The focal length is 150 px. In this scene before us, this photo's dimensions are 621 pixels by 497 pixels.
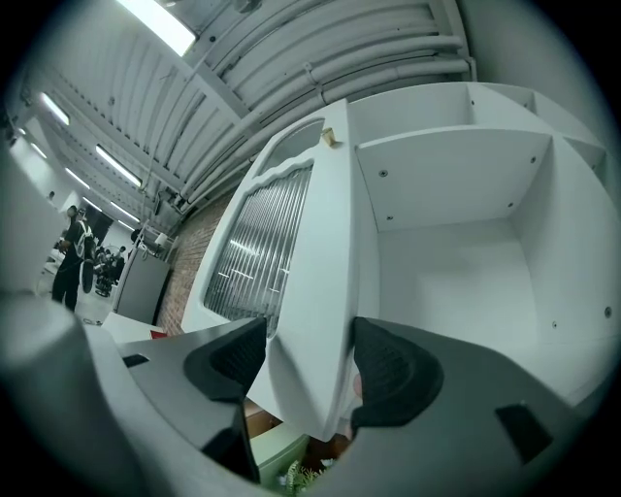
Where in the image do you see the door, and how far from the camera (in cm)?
[310, 290], 11.3 cm

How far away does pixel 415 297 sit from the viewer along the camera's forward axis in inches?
10.54

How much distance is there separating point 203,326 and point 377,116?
66.1 cm

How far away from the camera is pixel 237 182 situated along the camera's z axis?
5.238 feet

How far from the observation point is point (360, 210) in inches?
5.02

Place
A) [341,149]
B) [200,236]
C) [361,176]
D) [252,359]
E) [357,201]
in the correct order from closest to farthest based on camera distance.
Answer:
[252,359], [357,201], [341,149], [361,176], [200,236]

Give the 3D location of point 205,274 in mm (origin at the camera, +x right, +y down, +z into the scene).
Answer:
(-187, 51, 229)

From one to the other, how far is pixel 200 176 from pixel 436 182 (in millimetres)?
2186

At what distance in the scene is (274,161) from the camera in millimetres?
376

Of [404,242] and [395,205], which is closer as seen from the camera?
[395,205]

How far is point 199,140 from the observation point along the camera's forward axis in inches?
54.49

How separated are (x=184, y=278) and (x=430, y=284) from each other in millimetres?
1761

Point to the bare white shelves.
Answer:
(456, 243)

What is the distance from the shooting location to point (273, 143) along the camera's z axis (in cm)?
40.9

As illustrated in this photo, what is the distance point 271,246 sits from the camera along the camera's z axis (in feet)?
0.59

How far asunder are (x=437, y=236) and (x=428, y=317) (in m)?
0.19

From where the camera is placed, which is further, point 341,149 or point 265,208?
point 265,208

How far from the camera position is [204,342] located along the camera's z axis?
4.9cm

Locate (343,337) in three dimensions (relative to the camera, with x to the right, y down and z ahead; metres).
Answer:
(0.022, 0.060, 0.087)
